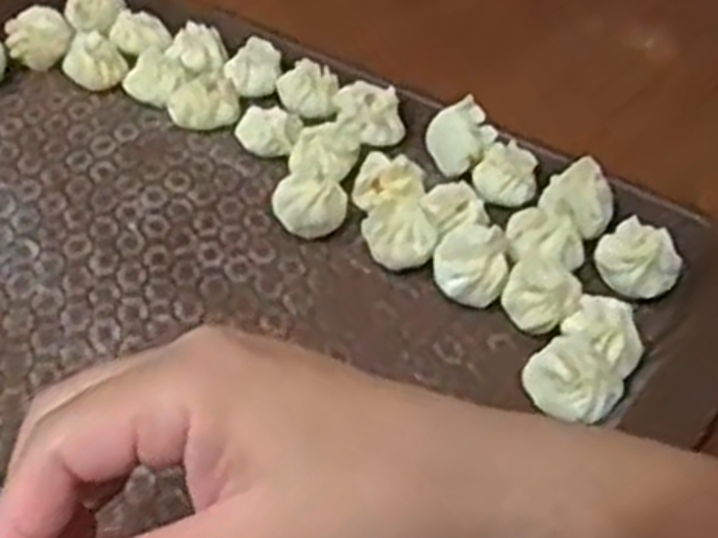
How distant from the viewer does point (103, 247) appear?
0.47 meters

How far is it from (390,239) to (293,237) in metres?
0.04

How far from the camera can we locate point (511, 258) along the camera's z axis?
0.47 metres

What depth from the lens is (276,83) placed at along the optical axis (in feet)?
1.83

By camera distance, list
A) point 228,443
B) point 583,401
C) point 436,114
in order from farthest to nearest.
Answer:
point 436,114, point 583,401, point 228,443

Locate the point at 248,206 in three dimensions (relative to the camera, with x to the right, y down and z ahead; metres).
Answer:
(-0.048, -0.027, 0.495)

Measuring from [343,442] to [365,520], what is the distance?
0.02m

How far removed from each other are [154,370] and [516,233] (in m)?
0.24

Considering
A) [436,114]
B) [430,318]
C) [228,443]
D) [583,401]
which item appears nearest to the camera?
[228,443]

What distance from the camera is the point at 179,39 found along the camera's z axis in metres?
0.57

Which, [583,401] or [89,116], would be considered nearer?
[583,401]

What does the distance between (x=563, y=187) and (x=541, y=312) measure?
7.0 centimetres

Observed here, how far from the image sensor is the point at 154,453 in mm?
257

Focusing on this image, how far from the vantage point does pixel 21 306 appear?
17.35 inches

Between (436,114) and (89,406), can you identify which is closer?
(89,406)

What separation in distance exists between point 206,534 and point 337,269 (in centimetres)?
23.1

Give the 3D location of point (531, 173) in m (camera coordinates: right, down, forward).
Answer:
(0.079, -0.043, 0.518)

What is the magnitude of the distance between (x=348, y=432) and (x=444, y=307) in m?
0.21

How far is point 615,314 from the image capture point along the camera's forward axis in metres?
0.43

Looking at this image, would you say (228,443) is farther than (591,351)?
No

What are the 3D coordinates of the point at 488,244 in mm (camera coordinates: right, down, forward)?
(51, -10, 450)

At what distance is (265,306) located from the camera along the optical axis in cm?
44.7

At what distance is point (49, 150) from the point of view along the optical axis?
0.52m
